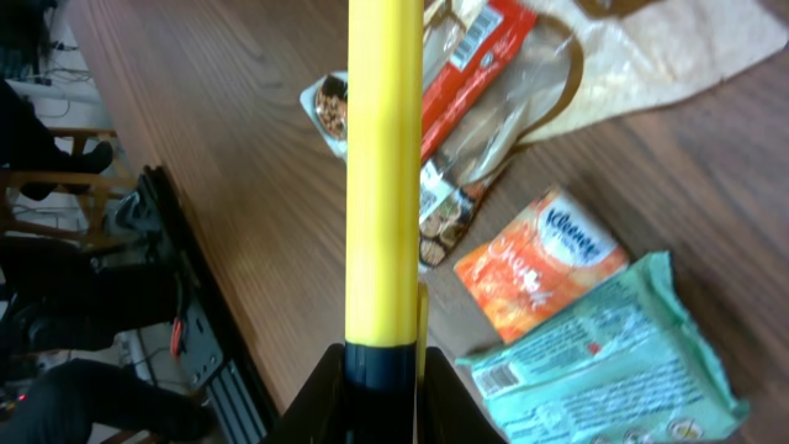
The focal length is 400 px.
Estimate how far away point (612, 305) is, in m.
0.184
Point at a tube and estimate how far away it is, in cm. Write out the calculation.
Location: (379, 173)
Endpoints: (347, 221), (417, 222)
Apparent size = sqrt((417 - 347)^2 + (222 - 221)^2) = 70 px
Physical size: about 1.3 cm
Distance from the camera = focal length * physical size / apparent size = 400 * 1.3 / 70 = 7.4 cm
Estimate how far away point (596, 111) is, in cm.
20.3
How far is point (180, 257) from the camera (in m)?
0.405
